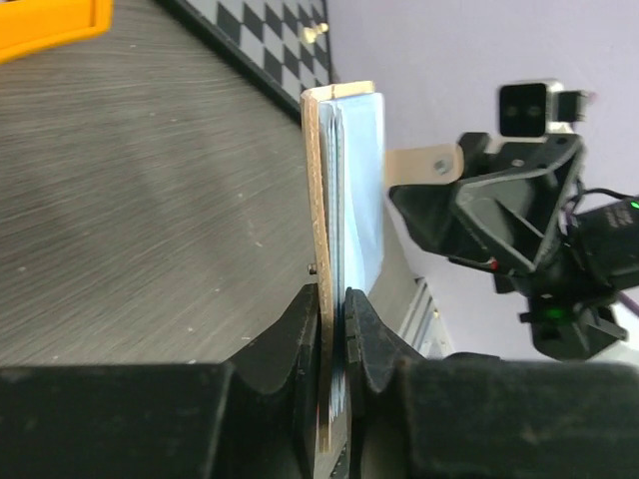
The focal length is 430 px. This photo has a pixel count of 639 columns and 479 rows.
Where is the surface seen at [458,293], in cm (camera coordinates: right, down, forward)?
(26.7, 10.4, 81.4)

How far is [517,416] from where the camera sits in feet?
0.102

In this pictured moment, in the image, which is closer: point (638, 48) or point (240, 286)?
point (240, 286)

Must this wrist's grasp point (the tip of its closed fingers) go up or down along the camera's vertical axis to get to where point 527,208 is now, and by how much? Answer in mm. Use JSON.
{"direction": "up", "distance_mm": 39}

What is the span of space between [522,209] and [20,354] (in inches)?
11.91

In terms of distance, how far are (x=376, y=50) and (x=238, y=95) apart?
344 millimetres

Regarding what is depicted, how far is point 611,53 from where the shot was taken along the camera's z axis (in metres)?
0.585

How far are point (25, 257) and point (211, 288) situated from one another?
14.1 cm

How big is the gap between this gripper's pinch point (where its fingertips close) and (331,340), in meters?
0.034

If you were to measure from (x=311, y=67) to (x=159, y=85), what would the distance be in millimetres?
270

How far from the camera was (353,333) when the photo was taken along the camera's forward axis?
0.098 metres

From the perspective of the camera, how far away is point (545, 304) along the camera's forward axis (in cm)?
36.1

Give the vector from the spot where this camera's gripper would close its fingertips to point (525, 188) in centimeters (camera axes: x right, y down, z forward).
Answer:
(12.7, -5.1, 11.7)

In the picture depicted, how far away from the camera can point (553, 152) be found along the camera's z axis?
0.276m

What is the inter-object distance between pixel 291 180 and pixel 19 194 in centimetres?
29.6

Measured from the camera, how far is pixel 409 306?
73.8cm

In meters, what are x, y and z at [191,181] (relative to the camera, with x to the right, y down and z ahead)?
(-0.109, -0.050, 0.374)

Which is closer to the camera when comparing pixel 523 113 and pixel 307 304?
pixel 307 304

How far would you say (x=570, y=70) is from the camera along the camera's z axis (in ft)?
2.005

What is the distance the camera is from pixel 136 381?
3.4 cm

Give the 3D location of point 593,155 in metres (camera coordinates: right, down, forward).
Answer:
(0.419, -0.129, 0.636)

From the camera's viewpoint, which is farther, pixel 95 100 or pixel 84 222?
pixel 95 100

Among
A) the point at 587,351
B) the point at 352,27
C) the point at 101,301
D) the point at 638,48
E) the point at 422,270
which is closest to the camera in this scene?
the point at 101,301

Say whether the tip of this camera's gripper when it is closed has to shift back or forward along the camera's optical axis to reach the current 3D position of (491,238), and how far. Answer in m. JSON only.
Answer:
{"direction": "forward", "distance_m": 0.097}

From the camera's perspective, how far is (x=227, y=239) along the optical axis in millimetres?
394

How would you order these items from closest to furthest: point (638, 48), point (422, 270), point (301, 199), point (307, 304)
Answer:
point (307, 304), point (301, 199), point (638, 48), point (422, 270)

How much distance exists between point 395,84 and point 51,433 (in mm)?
748
